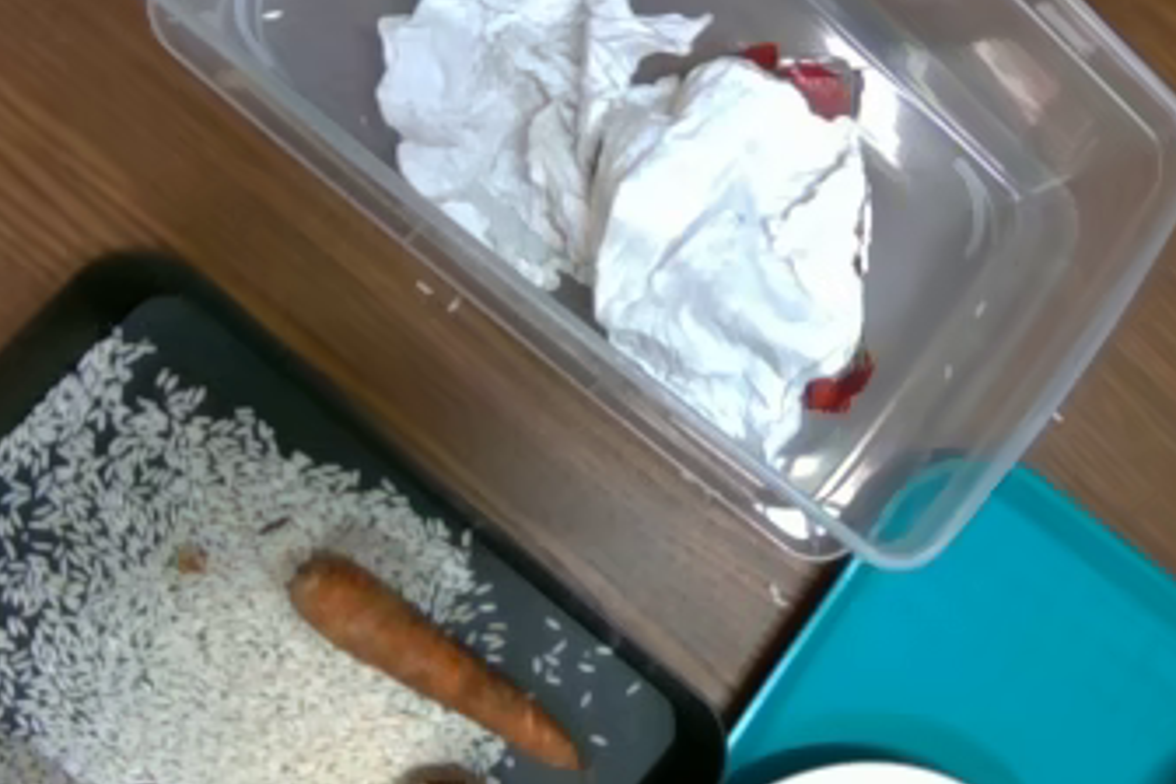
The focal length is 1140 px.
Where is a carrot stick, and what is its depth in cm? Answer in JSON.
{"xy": [362, 617], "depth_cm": 38.4}
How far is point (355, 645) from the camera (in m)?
0.39
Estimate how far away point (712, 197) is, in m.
0.38
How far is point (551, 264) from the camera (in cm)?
40.8
